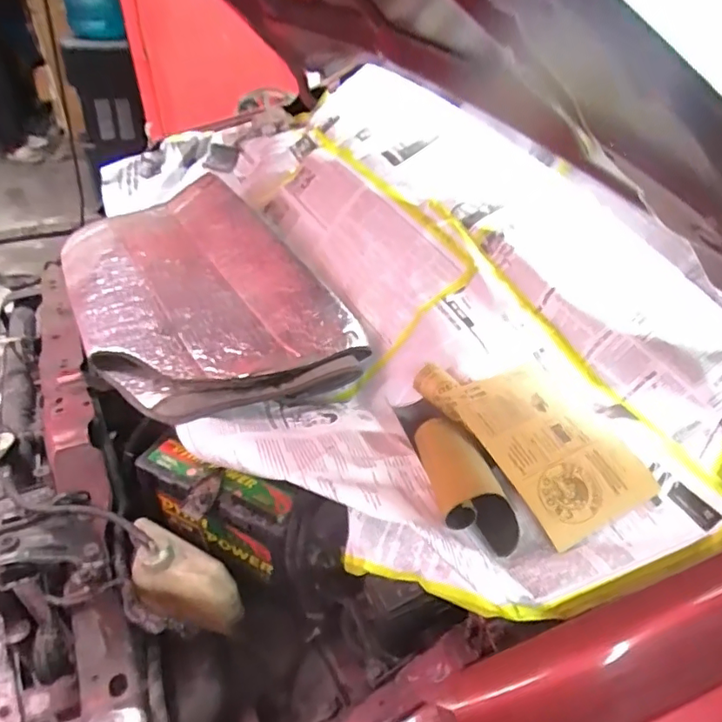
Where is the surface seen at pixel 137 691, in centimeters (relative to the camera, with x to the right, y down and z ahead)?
(-27.9, 41.4, 68.1)

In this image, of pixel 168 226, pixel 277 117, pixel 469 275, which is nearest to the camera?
pixel 469 275

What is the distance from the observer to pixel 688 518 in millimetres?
561

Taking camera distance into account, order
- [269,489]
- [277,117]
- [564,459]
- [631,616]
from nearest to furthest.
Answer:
1. [631,616]
2. [564,459]
3. [269,489]
4. [277,117]

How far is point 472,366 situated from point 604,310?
0.862ft

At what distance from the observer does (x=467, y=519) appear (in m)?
0.557

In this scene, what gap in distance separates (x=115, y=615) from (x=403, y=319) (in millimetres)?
584

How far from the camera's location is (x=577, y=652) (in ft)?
1.550

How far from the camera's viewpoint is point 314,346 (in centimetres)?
82.3

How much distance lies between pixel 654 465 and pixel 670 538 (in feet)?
0.296

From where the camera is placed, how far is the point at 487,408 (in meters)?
0.647

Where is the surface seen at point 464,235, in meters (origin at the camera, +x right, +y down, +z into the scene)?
(0.156, -0.191, 0.826)

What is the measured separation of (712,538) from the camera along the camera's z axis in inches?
21.33

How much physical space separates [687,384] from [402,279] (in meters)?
0.435

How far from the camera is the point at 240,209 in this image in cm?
105.5

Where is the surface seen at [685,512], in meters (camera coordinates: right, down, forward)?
(0.338, 0.158, 0.566)

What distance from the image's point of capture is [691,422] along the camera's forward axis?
0.640 m

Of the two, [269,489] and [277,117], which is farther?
[277,117]

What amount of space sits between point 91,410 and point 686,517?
2.508ft

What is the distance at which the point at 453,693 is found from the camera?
0.467 metres

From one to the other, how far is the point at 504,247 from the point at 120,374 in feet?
1.956

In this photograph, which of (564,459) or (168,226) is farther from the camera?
(168,226)

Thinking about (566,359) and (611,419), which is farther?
(566,359)
